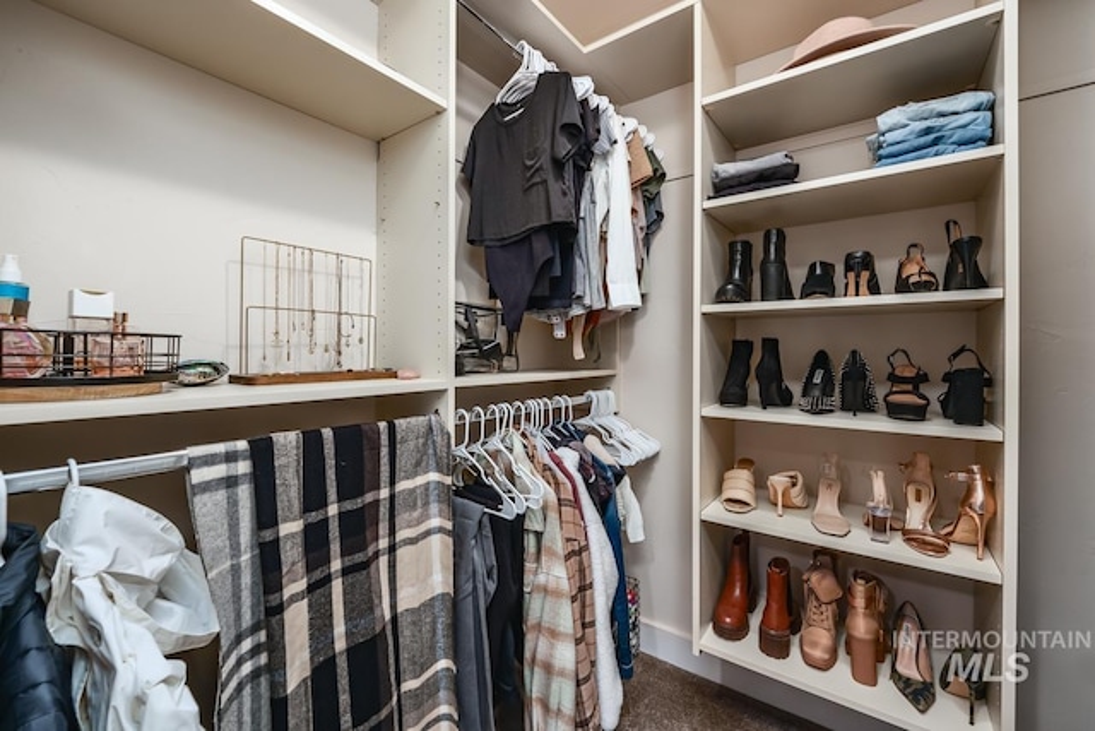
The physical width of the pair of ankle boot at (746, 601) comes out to 18.8 cm.
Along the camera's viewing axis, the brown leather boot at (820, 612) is 114.0 cm out.
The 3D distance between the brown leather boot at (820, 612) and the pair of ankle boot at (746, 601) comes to 15.5 cm.
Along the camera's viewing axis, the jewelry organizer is 99.4 cm out.
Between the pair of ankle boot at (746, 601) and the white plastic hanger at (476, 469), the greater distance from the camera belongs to the pair of ankle boot.
